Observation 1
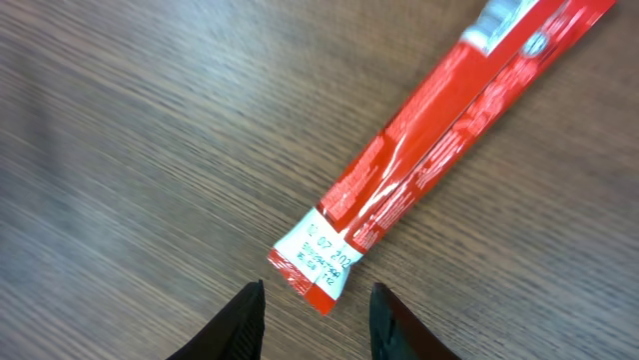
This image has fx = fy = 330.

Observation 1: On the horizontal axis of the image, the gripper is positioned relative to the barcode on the left.
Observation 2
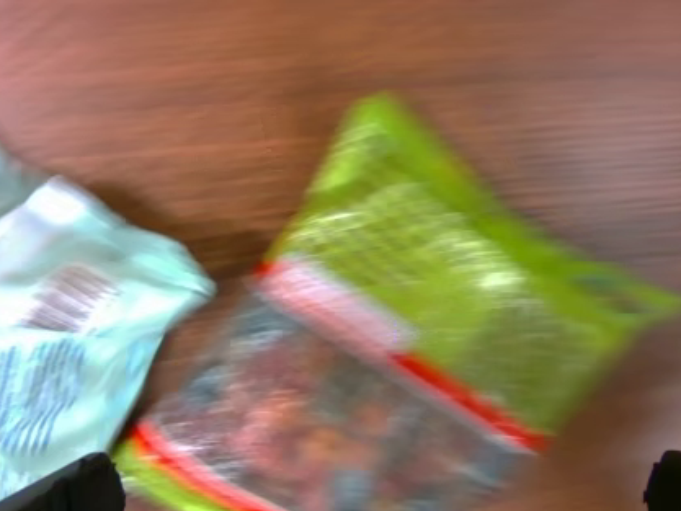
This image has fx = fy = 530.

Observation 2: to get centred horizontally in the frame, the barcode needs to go right.
